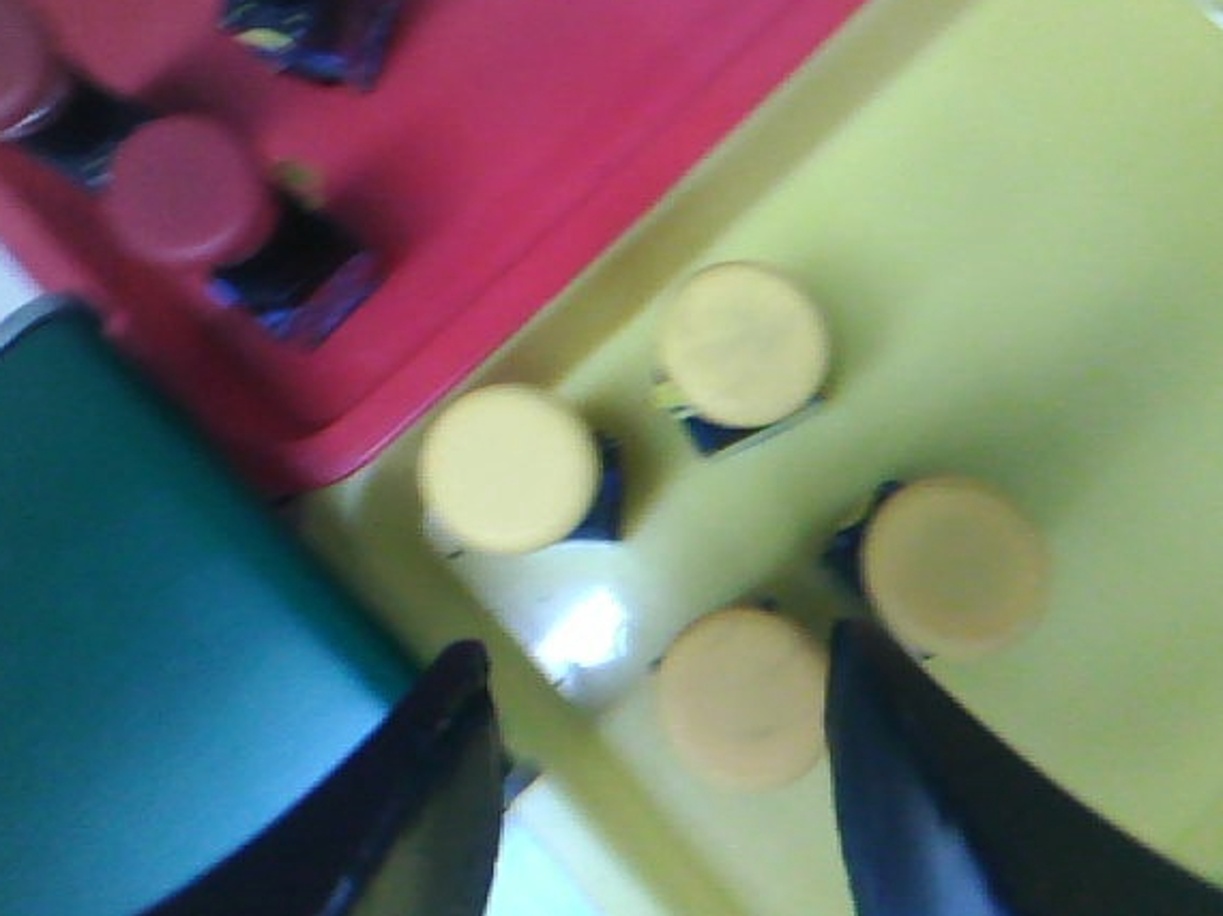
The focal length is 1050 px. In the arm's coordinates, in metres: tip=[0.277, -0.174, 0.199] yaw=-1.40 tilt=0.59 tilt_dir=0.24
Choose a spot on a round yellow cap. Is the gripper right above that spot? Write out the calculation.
Round yellow cap: at (745, 337)
Spot straight below the gripper: (701, 696)
Gap right in the picture ~ 0.013 m
Gap up in the picture ~ 0.076 m
Picture right, in the arm's axes = (cos(yaw), sin(yaw)) = (cos(-1.40), sin(-1.40)) = (0.170, -0.985)
Picture up, in the arm's axes = (-sin(yaw), cos(yaw)) = (0.985, 0.170)
Move = gap right * picture right + gap up * picture up = 0.013 * (0.170, -0.985) + 0.076 * (0.985, 0.170) = (0.077, 0.000) m
Target = tip + move = (0.277, -0.174) + (0.077, 0.000) = (0.354, -0.174) m
Distance to move = sqrt(0.077**2 + 0.000**2) = 0.077 m
Lined up (within 0.02 m)? 0.077 >= 0.02, so no
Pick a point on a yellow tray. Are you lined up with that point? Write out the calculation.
Yellow tray: at (1054, 209)
Spot straight below the gripper: (701, 696)
Gap right in the picture ~ 0.105 m
Gap up in the picture ~ 0.134 m
Picture right, in the arm's axes = (cos(yaw), sin(yaw)) = (cos(-1.40), sin(-1.40)) = (0.170, -0.985)
Picture up, in the arm's axes = (-sin(yaw), cos(yaw)) = (0.985, 0.170)
Move = gap right * picture right + gap up * picture up = 0.105 * (0.170, -0.985) + 0.134 * (0.985, 0.170) = (0.150, -0.081) m
Target = tip + move = (0.277, -0.174) + (0.150, -0.081) = (0.427, -0.255) m
Distance to move = sqrt(0.150**2 + (-0.081)**2) = 0.170 m
Lined up (within 0.02 m)? 0.170 >= 0.02, so no
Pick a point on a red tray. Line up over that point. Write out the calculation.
Red tray: at (563, 74)
Spot straight below the gripper: (701, 696)
Gap right in the picture ~ -0.037 m
Gap up in the picture ~ 0.185 m
Picture right, in the arm's axes = (cos(yaw), sin(yaw)) = (cos(-1.40), sin(-1.40)) = (0.170, -0.985)
Picture up, in the arm's axes = (-sin(yaw), cos(yaw)) = (0.985, 0.170)
Move = gap right * picture right + gap up * picture up = -0.037 * (0.170, -0.985) + 0.185 * (0.985, 0.170) = (0.176, 0.068) m
Target = tip + move = (0.277, -0.174) + (0.176, 0.068) = (0.453, -0.106) m
Distance to move = sqrt(0.176**2 + 0.068**2) = 0.189 m
Lined up to begin with (within 0.02 m)? 0.189 >= 0.02, so no
